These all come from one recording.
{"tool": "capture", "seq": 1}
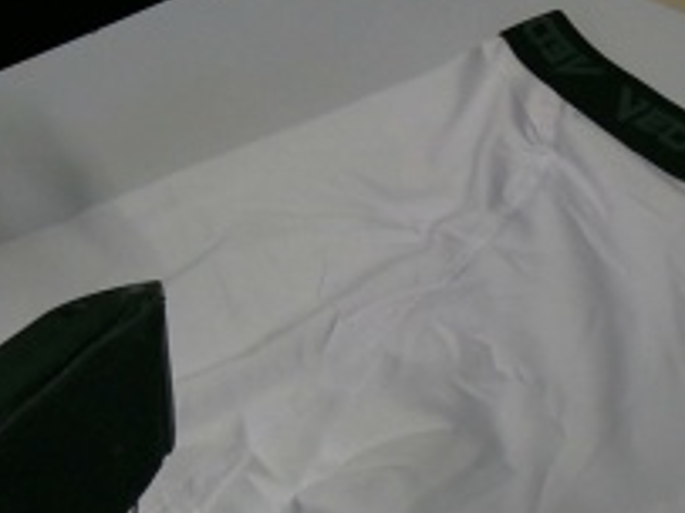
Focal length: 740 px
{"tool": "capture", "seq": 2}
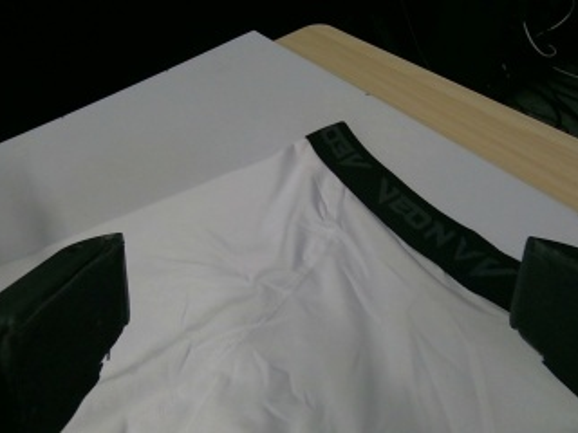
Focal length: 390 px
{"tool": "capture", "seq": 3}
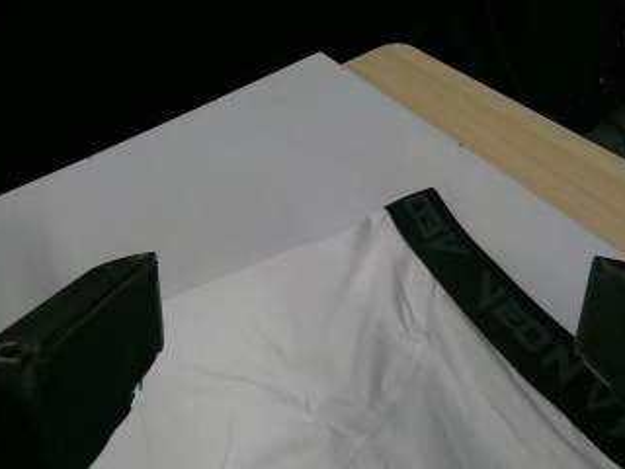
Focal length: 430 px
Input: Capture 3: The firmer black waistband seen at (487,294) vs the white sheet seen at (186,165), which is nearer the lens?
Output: firmer black waistband
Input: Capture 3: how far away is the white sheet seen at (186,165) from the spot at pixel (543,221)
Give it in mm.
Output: 273
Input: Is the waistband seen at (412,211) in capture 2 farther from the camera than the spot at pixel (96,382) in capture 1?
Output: yes
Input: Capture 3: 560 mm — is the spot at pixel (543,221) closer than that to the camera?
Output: yes
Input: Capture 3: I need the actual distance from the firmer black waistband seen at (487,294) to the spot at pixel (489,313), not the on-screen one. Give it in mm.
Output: 12
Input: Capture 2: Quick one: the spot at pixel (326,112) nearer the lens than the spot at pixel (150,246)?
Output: no
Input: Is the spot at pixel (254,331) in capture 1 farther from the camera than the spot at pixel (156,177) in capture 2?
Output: no
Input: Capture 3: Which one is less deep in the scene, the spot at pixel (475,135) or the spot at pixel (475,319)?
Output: spot at pixel (475,319)
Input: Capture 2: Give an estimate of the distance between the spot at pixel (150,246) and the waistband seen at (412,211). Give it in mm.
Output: 187
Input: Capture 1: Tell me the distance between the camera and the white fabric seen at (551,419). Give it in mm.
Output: 227
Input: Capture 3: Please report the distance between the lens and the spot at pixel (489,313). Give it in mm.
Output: 227
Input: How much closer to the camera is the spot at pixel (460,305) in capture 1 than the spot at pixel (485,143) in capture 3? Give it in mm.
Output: 82
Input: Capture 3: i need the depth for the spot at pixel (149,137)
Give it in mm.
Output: 393
